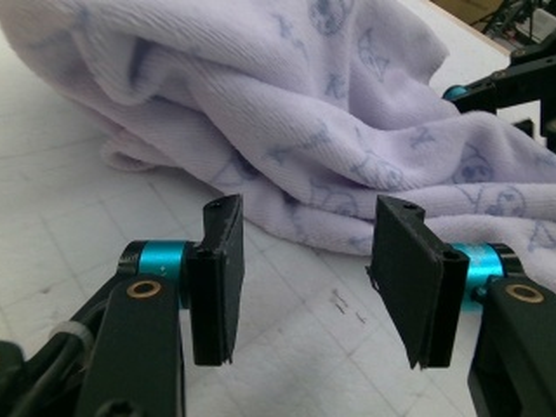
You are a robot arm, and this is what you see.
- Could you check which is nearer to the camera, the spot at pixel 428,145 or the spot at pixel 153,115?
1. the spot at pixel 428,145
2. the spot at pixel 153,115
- 2.
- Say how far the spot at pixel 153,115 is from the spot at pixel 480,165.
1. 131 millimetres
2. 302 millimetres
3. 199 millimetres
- 1.
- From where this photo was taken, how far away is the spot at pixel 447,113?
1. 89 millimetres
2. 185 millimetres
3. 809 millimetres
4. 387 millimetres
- 2.
